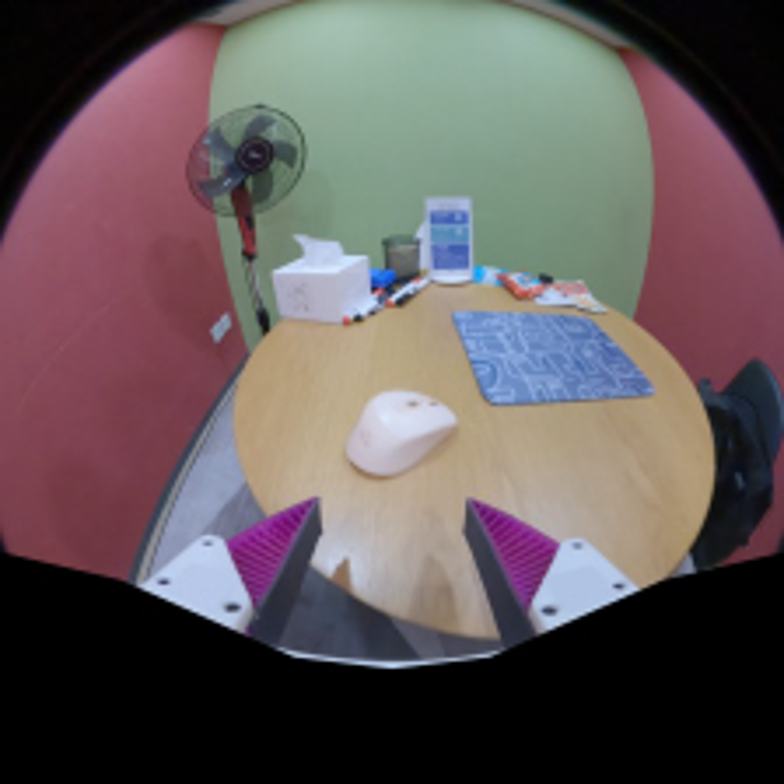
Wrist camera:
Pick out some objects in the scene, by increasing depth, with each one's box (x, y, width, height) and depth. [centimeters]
- white computer mouse: [346, 392, 112, 84], 26.5 cm
- blue patterned mouse pad: [452, 312, 202, 94], 40.5 cm
- white tissue box: [273, 256, 98, 66], 48.8 cm
- white sign stand: [424, 196, 48, 88], 57.5 cm
- marker pen: [385, 280, 45, 28], 58.0 cm
- dark green cup: [382, 234, 38, 46], 61.5 cm
- white wall socket: [210, 312, 21, 31], 143.9 cm

